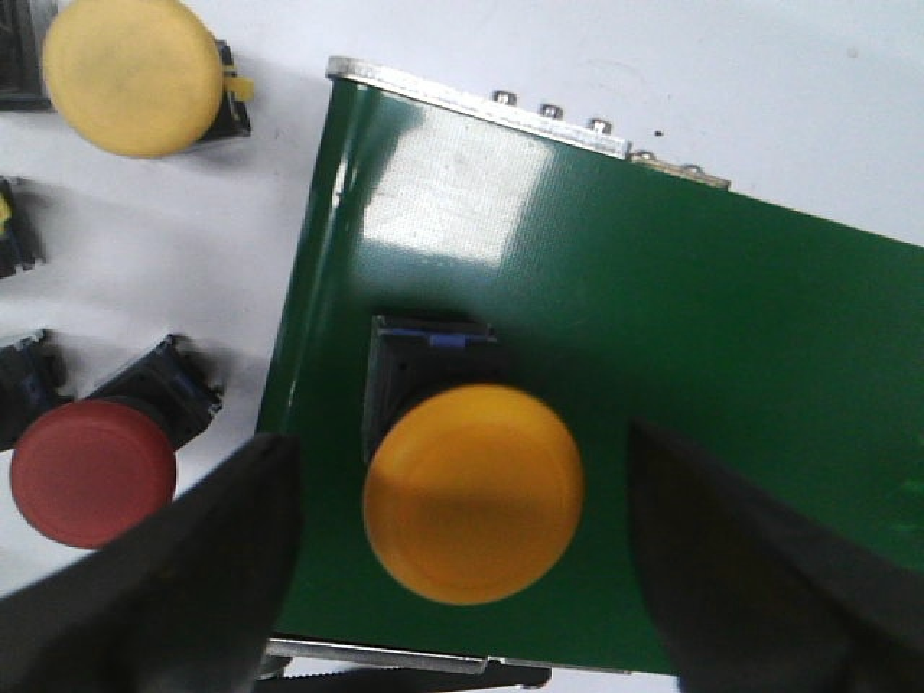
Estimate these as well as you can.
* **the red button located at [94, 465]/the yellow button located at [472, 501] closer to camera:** the yellow button
